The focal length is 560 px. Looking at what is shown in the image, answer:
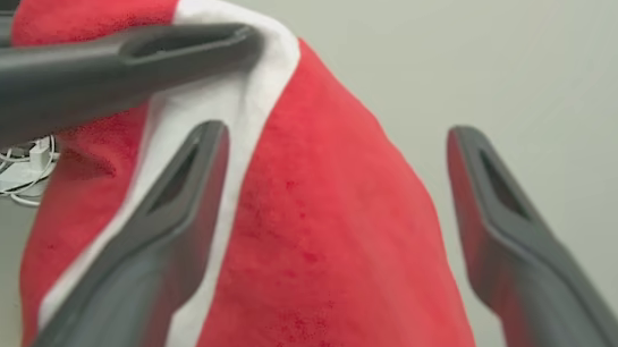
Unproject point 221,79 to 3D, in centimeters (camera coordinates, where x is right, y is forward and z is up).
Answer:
(-1.9, 11.9, 2.0)

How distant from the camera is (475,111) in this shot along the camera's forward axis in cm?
61.4

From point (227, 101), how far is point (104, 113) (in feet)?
0.081

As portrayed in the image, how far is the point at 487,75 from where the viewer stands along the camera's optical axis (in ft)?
1.951

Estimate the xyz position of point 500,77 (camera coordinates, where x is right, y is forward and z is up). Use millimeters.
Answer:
(209, 588, 104)

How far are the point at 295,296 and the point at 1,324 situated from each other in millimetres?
917

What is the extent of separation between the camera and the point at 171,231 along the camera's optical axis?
0.255ft

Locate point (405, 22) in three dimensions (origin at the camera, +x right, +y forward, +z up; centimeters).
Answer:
(11.0, 61.6, 17.3)

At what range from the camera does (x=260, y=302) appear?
0.107 m

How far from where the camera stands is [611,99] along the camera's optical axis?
544 mm

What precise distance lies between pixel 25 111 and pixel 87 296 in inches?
2.03

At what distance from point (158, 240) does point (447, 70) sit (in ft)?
1.898

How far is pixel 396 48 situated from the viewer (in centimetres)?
63.3

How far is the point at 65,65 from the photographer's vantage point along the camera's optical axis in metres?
0.104

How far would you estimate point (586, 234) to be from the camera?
607 millimetres

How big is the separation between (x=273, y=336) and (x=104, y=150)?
0.053 meters

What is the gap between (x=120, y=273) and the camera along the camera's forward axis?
0.237 feet
